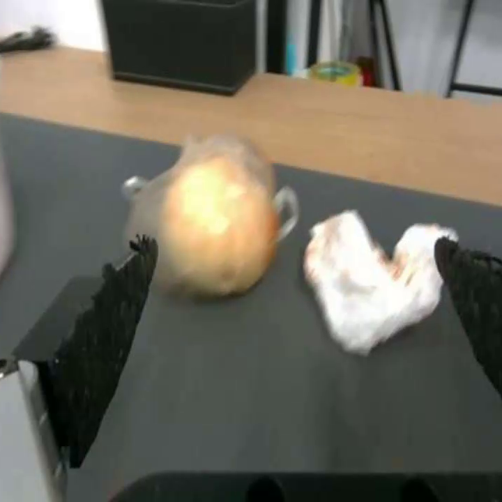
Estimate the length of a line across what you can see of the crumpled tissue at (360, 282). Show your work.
Real size ≈ 7.4 cm
Endpoints: (304, 273), (441, 296)
Size in pixels = √((441 - 304)² + (296 - 273)²) = 139 px
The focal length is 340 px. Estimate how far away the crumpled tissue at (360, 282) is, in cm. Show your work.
Depth = focal length × real size / size in pixels = 340 × 7.4 / 139 = 18.1 cm
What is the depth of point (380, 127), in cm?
39.0
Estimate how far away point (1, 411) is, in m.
0.061
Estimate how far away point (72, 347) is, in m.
0.075
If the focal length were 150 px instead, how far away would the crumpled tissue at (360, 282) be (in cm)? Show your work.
Depth = focal length × real size / size in pixels = 150 × 7.4 / 139 = 8.0 cm
